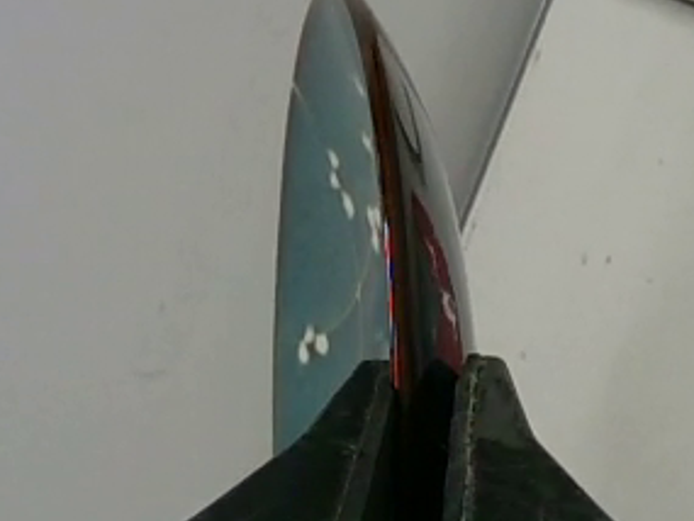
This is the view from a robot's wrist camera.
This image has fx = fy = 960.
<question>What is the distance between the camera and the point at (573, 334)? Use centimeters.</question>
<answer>approx. 59.7 centimeters</answer>
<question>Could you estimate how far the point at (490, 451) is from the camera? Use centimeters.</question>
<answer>approx. 10.1 centimeters</answer>
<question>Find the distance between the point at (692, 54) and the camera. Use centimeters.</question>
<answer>approx. 53.9 centimeters</answer>
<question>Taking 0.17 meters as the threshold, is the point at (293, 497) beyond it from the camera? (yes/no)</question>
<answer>no</answer>
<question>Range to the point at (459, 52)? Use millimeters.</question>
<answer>approx. 794 millimeters</answer>
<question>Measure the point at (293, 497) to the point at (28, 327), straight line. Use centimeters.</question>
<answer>approx. 76.6 centimeters</answer>
